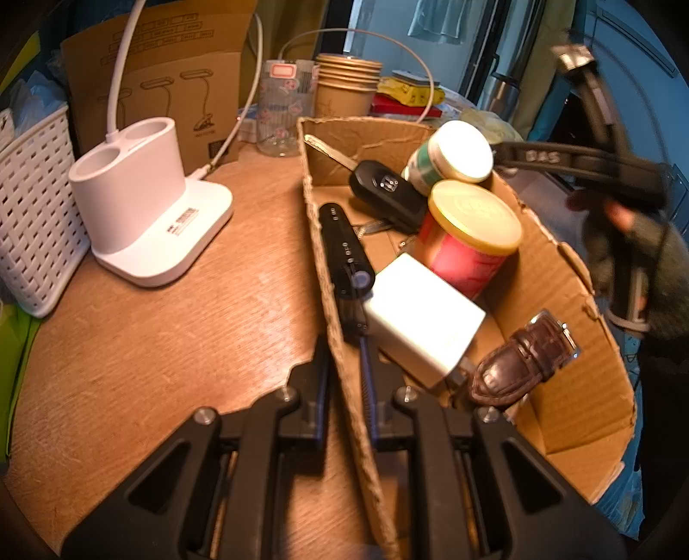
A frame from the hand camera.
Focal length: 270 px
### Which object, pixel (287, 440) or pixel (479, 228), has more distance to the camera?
pixel (479, 228)

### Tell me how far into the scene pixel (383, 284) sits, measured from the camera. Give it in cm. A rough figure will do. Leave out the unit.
13

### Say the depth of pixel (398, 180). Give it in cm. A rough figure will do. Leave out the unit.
18

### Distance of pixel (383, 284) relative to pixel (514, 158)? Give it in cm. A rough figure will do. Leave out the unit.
13

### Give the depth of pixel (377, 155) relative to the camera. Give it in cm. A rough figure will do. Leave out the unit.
21

